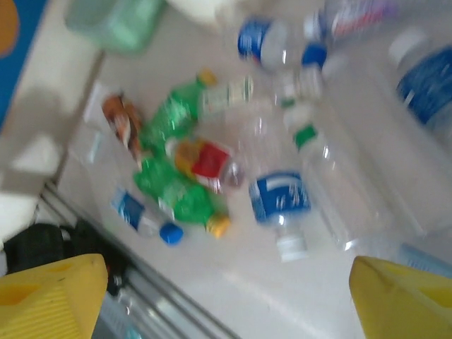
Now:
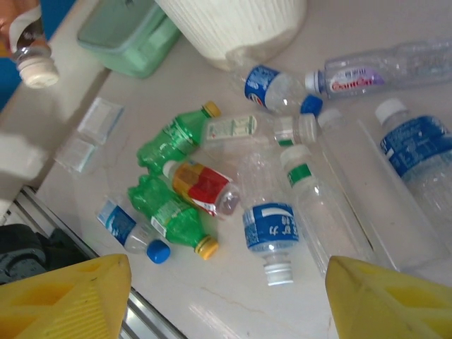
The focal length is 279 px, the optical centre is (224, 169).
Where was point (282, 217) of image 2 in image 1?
[290, 186]
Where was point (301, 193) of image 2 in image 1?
[309, 157]
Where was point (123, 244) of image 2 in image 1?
[136, 229]
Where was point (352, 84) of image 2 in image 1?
[359, 22]
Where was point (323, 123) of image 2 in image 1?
[328, 74]
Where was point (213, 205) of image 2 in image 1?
[217, 181]
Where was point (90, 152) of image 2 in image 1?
[97, 139]
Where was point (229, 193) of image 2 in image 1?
[234, 165]
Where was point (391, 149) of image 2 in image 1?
[411, 91]
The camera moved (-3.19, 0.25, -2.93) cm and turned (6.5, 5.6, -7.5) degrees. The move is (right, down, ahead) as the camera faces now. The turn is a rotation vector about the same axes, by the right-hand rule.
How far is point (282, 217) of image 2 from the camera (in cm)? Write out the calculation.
Match in image 1: (290, 186)
Lens distortion: small
With the camera's turn undone = (290, 186) rotated by (-6.5, -5.6, 7.5) degrees = (258, 224)
Shift in x = 258 - 282 = -24 px
Pixels from centre = 258 - 224 = 34 px
Depth = (focal length · move right - pixels from centre · move ahead) / shift = (279 · (-3.19) - 34 · (-2.93)) / (-24) = (-890.01 - (-99.62)) / (-24) = -790.39 / (-24) = 32.9 cm
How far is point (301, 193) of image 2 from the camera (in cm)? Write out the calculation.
Match in image 1: (309, 157)
Lens distortion: small
With the camera's turn undone = (309, 157) rotated by (-6.5, -5.6, 7.5) degrees = (279, 198)
Shift in x = 279 - 301 = -22 px
Pixels from centre = 279 - 224 = 55 px
Depth = (focal length · move right - pixels from centre · move ahead) / shift = (279 · (-3.19) - 55 · (-2.93)) / (-22) = (-890.01 - (-161.15)) / (-22) = -728.86 / (-22) = 33.1 cm
